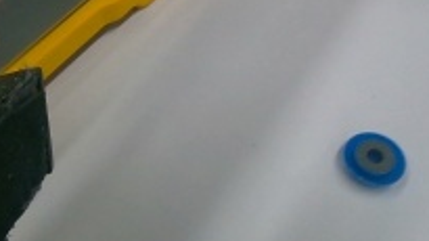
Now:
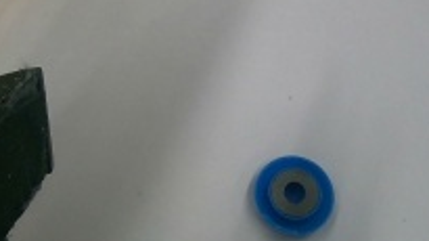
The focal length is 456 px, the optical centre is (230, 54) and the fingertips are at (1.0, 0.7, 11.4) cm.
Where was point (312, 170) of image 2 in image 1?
[389, 143]
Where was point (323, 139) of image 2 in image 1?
[398, 125]
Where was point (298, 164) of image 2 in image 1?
[378, 138]
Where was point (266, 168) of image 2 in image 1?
[352, 138]
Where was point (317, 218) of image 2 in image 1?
[392, 175]
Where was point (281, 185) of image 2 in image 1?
[364, 150]
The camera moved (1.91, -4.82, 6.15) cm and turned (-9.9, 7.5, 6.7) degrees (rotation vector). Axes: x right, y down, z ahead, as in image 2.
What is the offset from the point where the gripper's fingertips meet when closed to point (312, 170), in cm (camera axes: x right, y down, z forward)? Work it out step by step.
In image 1: (389, 143)
Lens distortion: small
Corrected for the turn = (389, 143) rotated by (9.9, -7.5, -6.7) degrees = (327, 47)
Parallax in y = 47 - 170 = -123 px
Pixels from centre = 47 - 54 = -7 px
Depth = (focal length * move down - pixels from centre * move ahead) / parallax = (456 * (-4.82) - (-7) * 6.15) / (-123) = (-2197.92 - (-43.05)) / (-123) = -2154.87 / (-123) = 17.5 cm
Right of the camera = (x - centre x) * depth / focal length = (312 - 230) * 17.5 / 456 = 3.1 cm
Down from the camera = (y - centre y) * depth / focal length = (170 - 54) * 17.5 / 456 = 4.5 cm
From the fingertips = (right, down, depth) - fingertips = (3.1, 4.5, 17.5) - (1.0, 0.7, 11.4) = (2.1, 3.8, 6.1) cm
Would the fingertips close on that exact spot? no
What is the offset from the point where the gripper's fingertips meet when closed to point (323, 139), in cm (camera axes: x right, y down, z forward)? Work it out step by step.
In image 1: (398, 125)
Lens distortion: small
Corrected for the turn = (398, 125) rotated by (9.9, -7.5, -6.7) degrees = (334, 29)
Parallax in y = 29 - 139 = -110 px
Pixels from centre = 29 - 54 = -25 px
Depth = (focal length * move down - pixels from centre * move ahead) / parallax = (456 * (-4.82) - (-25) * 6.15) / (-110) = (-2197.92 - (-153.75)) / (-110) = -2044.17 / (-110) = 18.6 cm
Right of the camera = (x - centre x) * depth / focal length = (323 - 230) * 18.6 / 456 = 3.8 cm
Down from the camera = (y - centre y) * depth / focal length = (139 - 54) * 18.6 / 456 = 3.5 cm
From the fingertips = (right, down, depth) - fingertips = (3.8, 3.5, 18.6) - (1.0, 0.7, 11.4) = (2.8, 2.8, 7.2) cm
Would the fingertips close on that exact spot? no
